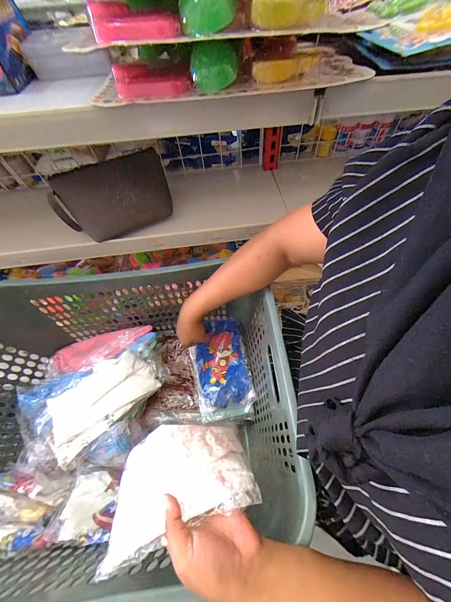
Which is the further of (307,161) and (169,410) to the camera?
(307,161)

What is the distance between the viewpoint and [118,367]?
0.49 m

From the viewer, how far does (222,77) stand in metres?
0.28

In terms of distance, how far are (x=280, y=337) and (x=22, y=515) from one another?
1.620ft

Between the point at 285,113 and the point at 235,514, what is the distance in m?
0.49

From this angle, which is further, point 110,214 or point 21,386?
point 21,386

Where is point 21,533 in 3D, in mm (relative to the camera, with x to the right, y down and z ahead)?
(-307, 350, 396)

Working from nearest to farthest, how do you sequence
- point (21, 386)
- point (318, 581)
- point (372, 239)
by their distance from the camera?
point (372, 239)
point (318, 581)
point (21, 386)

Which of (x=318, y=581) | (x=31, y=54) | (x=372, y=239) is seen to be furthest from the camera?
(x=31, y=54)

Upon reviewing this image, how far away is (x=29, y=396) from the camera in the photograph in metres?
0.51

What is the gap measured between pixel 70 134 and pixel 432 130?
0.40m

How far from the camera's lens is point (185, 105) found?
27.9cm

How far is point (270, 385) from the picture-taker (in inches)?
16.49

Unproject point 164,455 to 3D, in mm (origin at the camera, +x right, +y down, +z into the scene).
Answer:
(-76, 194, 315)

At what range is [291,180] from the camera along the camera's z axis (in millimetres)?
643

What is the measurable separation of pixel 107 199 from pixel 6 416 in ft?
1.56

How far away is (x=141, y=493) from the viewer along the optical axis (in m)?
0.29

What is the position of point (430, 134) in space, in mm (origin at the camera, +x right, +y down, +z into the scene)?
(151, -122, 158)

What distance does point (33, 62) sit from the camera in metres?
0.35

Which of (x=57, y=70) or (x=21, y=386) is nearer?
(x=57, y=70)

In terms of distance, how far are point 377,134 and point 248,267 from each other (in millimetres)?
567

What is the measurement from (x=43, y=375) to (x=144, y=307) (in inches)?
11.12

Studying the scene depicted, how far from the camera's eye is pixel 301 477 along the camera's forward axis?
28.6cm
